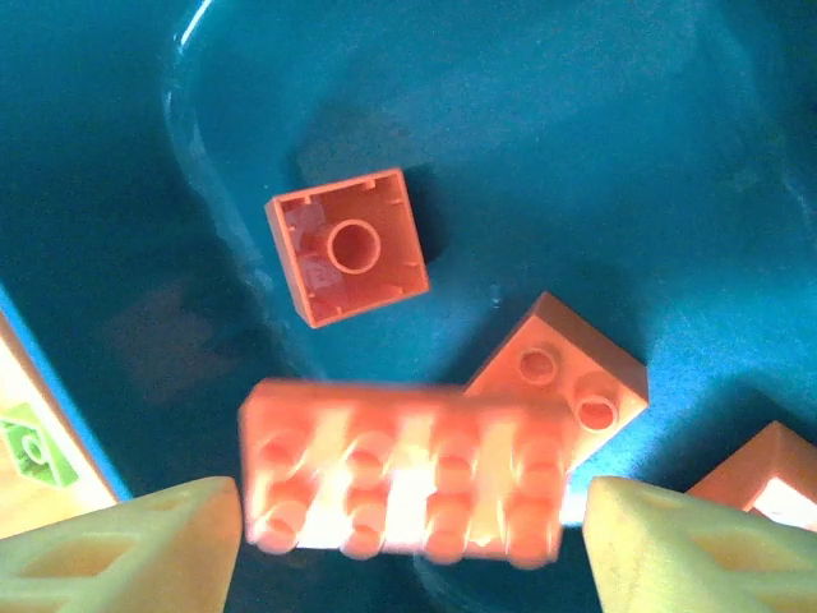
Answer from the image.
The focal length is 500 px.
<question>In this image, would the orange lego near (347, 243) be right or left of the orange brick near (554, 356)?</question>
<answer>left</answer>
<question>Does a 4.8 inches forward stroke of the gripper leave the fingertips short of the orange lego near (347, 243)? (Y/N)</question>
<answer>N</answer>
<question>Does a 2 inches forward stroke of the gripper carry the fingertips past the orange brick near (554, 356)? (Y/N)</question>
<answer>Y</answer>
<question>The orange lego near (347, 243) stays where it is. Does the orange brick near (554, 356) need to move up or down in the image to get there?</question>
<answer>up</answer>
